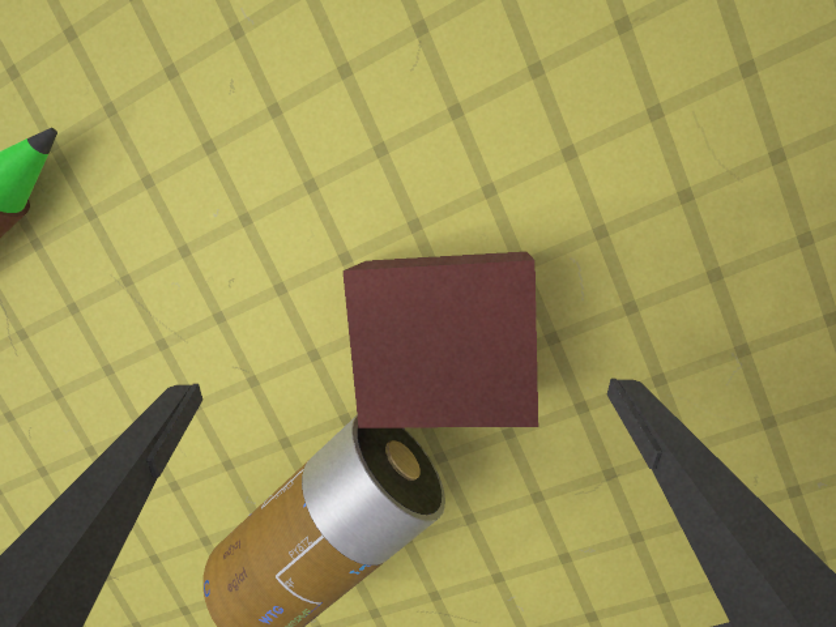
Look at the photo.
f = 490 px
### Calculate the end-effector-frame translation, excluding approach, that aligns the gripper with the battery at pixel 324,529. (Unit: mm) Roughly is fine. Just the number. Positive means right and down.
(-20, +42)

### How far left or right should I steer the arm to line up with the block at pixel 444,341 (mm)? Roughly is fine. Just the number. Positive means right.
+9

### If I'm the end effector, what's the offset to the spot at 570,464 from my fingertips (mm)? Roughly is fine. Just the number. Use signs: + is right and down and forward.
(+45, +46, +24)

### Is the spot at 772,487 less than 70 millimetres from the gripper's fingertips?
no

